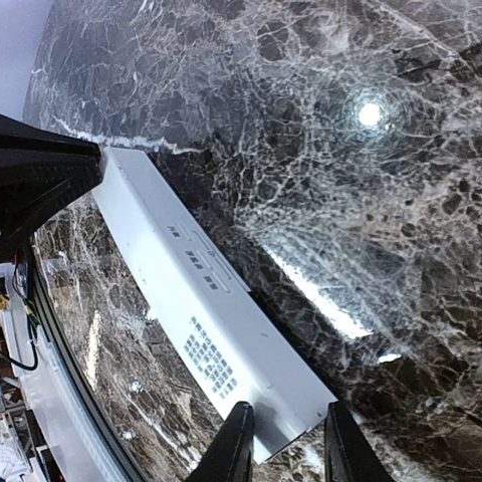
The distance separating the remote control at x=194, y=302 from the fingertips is 4.6 cm.
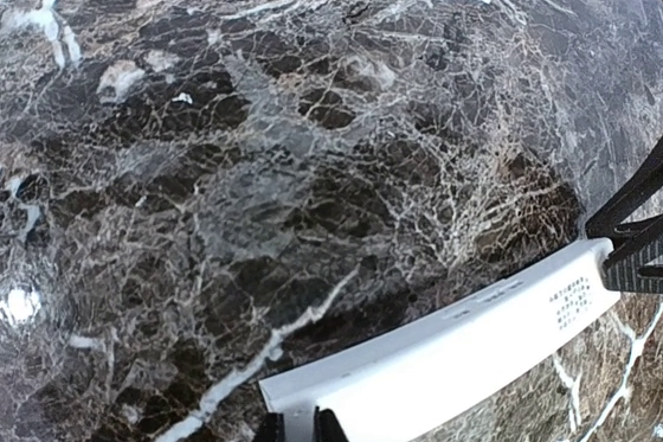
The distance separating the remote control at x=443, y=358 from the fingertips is 4.4 cm.
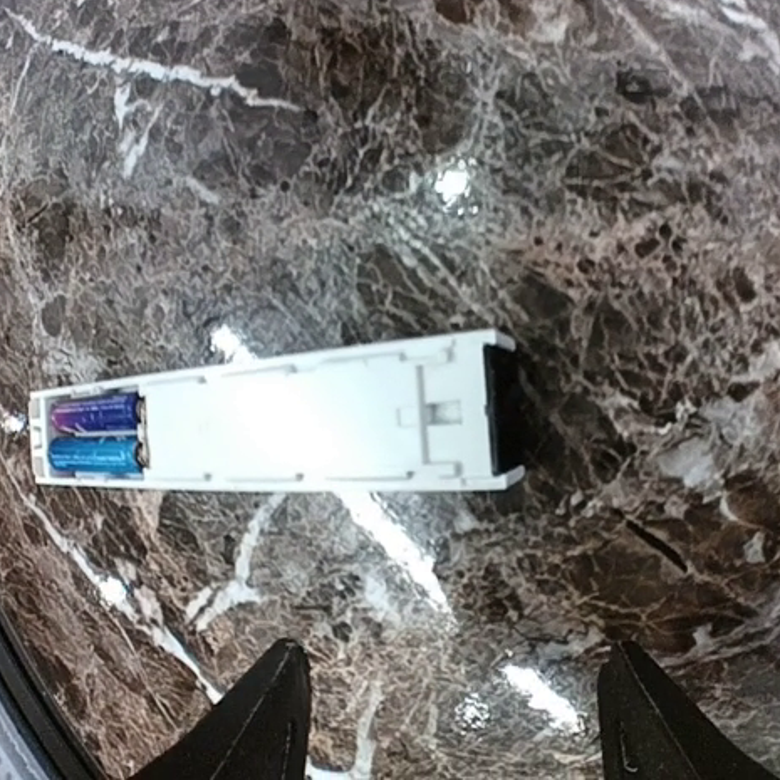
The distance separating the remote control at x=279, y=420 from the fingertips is 6.1 cm.
